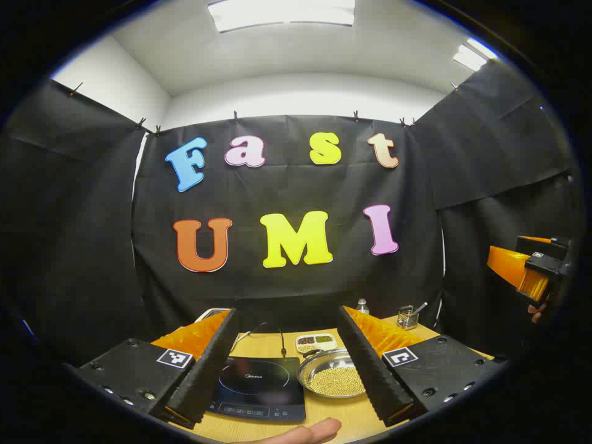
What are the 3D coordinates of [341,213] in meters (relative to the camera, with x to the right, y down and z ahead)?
(0.231, -0.048, 0.972)

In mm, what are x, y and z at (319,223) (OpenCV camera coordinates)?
(116, 8, 953)

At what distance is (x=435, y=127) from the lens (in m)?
0.88

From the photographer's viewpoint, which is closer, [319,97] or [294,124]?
[294,124]

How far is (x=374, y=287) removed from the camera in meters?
0.88

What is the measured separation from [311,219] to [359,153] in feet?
1.74

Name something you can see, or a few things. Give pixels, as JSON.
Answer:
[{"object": "wooden table", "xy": [357, 419]}, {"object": "black induction cooktop", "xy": [259, 388]}, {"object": "shiny pot", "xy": [330, 373]}]

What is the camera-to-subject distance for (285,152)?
1.02 metres

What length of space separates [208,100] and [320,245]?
1.95m

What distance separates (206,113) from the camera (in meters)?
1.47

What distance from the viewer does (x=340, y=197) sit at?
988mm

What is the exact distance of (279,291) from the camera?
34.54 inches

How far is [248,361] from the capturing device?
0.46m

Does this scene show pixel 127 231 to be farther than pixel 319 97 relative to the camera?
No

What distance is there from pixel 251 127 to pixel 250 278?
37.83 inches

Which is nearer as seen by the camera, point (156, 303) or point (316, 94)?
point (156, 303)

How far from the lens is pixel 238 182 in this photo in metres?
0.96

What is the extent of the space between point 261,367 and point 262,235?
2.137 ft
